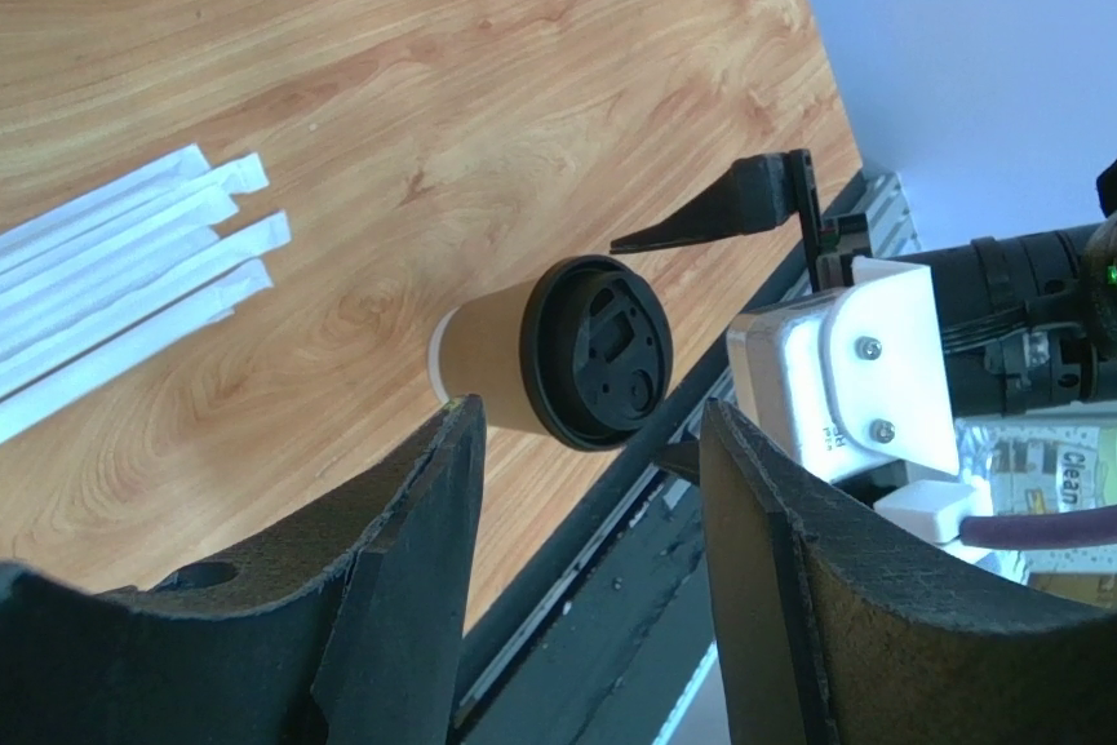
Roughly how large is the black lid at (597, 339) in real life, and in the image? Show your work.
Physical size ≈ 8.7 cm
Edges: (597, 256), (597, 449)
Size in pixels = 449 - 256 = 193 px
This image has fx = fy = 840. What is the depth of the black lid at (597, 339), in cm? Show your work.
Distance from the camera = focal length · physical size / size in pixels = 840 · 8.7 / 193 = 37.9 cm
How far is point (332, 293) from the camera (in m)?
0.385
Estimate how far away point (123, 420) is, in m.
0.315
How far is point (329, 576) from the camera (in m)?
0.071
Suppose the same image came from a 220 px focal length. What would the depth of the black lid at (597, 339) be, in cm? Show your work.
Distance from the camera = focal length · physical size / size in pixels = 220 · 8.7 / 193 = 9.9 cm
